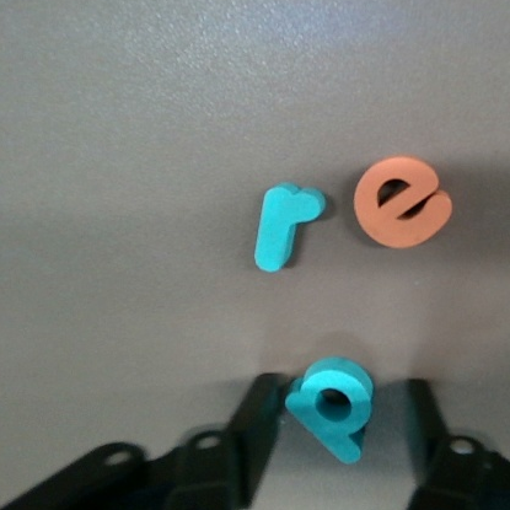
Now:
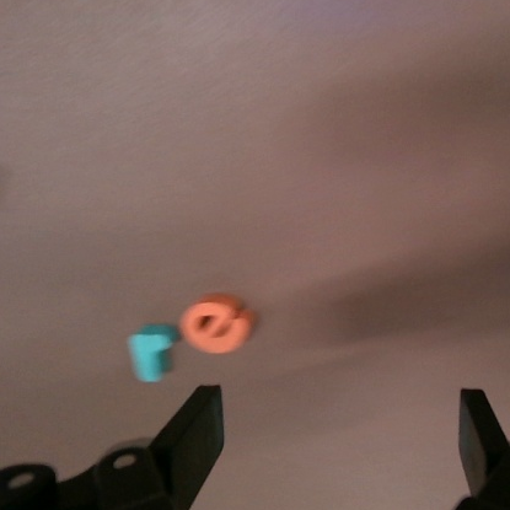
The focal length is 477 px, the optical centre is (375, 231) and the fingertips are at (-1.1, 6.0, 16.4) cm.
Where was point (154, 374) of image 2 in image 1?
[278, 260]
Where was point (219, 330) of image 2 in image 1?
[408, 208]
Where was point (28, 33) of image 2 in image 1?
out of view
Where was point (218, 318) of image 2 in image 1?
[409, 188]
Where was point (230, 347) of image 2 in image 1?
[410, 239]
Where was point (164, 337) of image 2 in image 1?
[315, 202]
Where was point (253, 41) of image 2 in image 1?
out of view
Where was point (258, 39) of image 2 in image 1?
out of view
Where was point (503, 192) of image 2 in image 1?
out of view
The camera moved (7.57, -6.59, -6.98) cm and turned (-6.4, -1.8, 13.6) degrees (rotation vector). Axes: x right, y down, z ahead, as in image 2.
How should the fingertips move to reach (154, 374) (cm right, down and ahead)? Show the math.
Same point in image 1: (278, 260)
Lens distortion: small
With the camera's turn undone = (278, 260) rotated by (6.4, 1.8, -13.6) degrees = (297, 227)
Disparity in y = 227 − 374 = -147 px
Pixels from centre = 227 − 231 = -4 px
Depth = (focal length × move down − pixels from centre × move ahead) / disparity = (477 × (-6.59) − (-4) × (-6.98)) / (-147) = (-3143.43 − 27.92) / (-147) = -3171.35 / (-147) = 21.6 cm
Right of the camera = (x − centre x) × depth / focal length = (154 − 375) × 21.6 / 477 = -10.0 cm
Down from the camera = (y − centre y) × depth / focal length = (374 − 231) × 21.6 / 477 = 6.5 cm
From the fingertips = (right, down, depth) − fingertips = (-10.0, 6.5, 21.6) − (-1.1, 6.0, 16.4) = (-8.9, 0.5, 5.2) cm
If I closed now, would that point be between the fingertips? no
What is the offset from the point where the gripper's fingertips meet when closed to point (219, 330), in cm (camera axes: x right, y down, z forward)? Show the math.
Same point in image 1: (408, 208)
Lens distortion: small
With the camera's turn undone = (408, 208) rotated by (6.4, 1.8, -13.6) degrees = (411, 145)
Disparity in x = 411 − 219 = 192 px
Pixels from centre = 411 − 375 = 36 px
Depth = (focal length × move right − pixels from centre × move ahead) / disparity = (477 × 7.57 − 36 × (-6.98)) / 192 = (3610.89 − (-251.28)) / 192 = 3862.17 / 192 = 20.1 cm
Right of the camera = (x − centre x) × depth / focal length = (219 − 375) × 20.1 / 477 = -6.6 cm
Down from the camera = (y − centre y) × depth / focal length = (330 − 231) × 20.1 / 477 = 4.2 cm
From the fingertips = (right, down, depth) − fingertips = (-6.6, 4.2, 20.1) − (-1.1, 6.0, 16.4) = (-5.5, -1.8, 3.7) cm
If I closed now, would that point be between the fingertips? no
